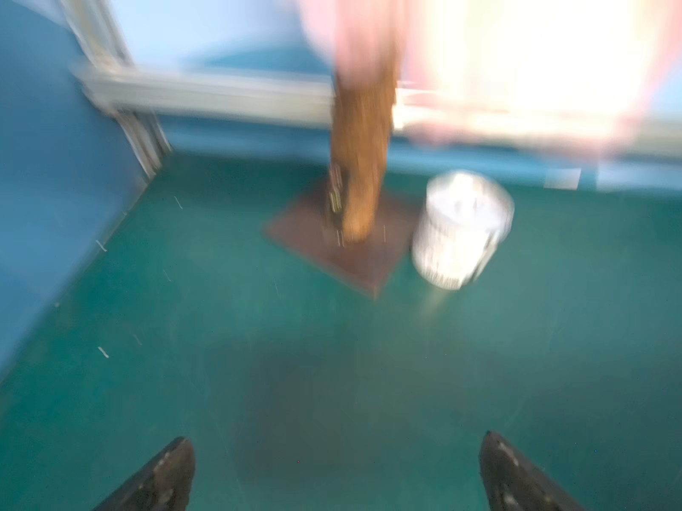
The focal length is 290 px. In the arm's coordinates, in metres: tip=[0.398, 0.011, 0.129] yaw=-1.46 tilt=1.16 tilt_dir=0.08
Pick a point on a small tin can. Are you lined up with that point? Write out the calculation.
Small tin can: at (464, 226)
Where the gripper would land, going straight down: (325, 480)
Error right in the picture ≈ 0.108 m
Error up in the picture ≈ 0.153 m
Picture right, in the arm's axes = (cos(yaw), sin(yaw)) = (cos(-1.46), sin(-1.46)) = (0.111, -0.994)
Picture up, in the arm's axes = (-sin(yaw), cos(yaw)) = (0.994, 0.111)
Move = error right × picture right + error up × picture up = 0.108 × (0.111, -0.994) + 0.153 × (0.994, 0.111) = (0.164, -0.090) m
Target = tip + move = (0.398, 0.011) + (0.164, -0.090) = (0.562, -0.079) m
Length of the move = √(0.164² + (-0.090)²) = 0.187 m
Lined up (within 0.02 m)? 0.187 ≥ 0.02, so no
